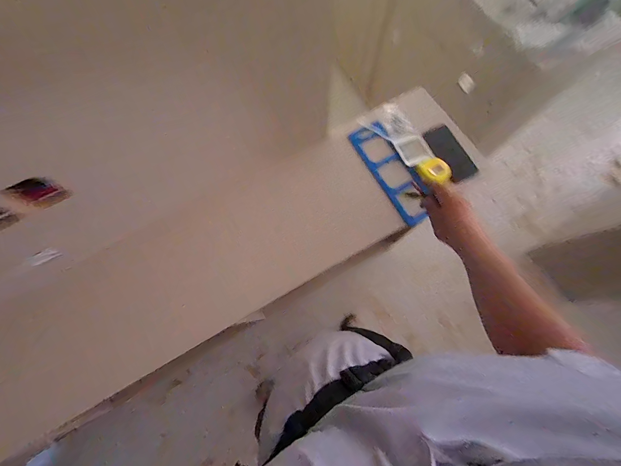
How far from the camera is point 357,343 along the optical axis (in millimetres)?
411

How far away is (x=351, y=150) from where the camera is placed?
2.336 feet

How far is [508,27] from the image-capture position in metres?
0.672

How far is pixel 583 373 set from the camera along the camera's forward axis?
0.885 feet

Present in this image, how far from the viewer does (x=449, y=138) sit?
0.707 m

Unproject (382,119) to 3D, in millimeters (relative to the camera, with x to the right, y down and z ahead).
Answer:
(201, -316, 730)

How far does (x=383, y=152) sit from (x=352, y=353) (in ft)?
1.739

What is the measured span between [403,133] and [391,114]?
0.208 feet

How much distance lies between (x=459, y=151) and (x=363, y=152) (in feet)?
0.843

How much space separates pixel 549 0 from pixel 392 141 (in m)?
0.373

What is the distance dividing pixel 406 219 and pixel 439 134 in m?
0.270

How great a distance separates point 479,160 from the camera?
29.86 inches

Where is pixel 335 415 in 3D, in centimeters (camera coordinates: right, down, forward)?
(2.7, 19.5, 28.1)

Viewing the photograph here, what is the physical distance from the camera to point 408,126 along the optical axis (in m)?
0.717

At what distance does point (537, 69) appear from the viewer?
20.34 inches

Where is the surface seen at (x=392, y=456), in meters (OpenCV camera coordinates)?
(0.066, 0.181, 0.213)

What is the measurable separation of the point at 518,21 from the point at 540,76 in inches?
8.29

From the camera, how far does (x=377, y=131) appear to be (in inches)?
27.76
